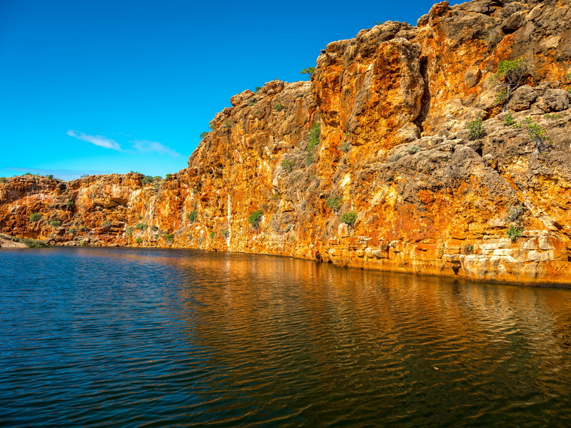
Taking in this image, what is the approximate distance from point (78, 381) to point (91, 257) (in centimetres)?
5444

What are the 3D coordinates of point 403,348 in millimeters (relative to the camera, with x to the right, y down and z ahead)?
(4314, 4914, 11711)

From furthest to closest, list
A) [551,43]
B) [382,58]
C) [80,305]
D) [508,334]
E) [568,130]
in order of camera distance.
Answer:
[382,58]
[551,43]
[568,130]
[80,305]
[508,334]

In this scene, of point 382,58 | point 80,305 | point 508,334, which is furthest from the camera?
point 382,58

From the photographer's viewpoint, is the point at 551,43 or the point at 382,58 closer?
the point at 551,43

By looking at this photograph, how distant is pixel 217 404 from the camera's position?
7.89 meters

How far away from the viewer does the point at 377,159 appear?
128 ft

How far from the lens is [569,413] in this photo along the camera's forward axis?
764 cm

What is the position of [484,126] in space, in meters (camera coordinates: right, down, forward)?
(18.95, -8.33, 30.56)

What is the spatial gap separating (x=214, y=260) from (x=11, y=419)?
4606 centimetres

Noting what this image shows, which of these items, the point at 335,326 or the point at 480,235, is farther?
the point at 480,235

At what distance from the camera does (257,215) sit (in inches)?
2958

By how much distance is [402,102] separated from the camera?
38.1 m

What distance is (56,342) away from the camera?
39.4ft

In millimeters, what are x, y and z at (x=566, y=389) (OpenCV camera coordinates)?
(7637, 4784, 8719)

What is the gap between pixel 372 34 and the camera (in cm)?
4072

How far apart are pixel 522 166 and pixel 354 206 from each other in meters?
17.8

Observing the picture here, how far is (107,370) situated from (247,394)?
454cm

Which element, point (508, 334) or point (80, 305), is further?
point (80, 305)

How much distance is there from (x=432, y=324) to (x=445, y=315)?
1958mm

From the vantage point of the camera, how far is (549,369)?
995 cm

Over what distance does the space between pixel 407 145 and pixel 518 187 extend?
12967 millimetres

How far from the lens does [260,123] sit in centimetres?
7625
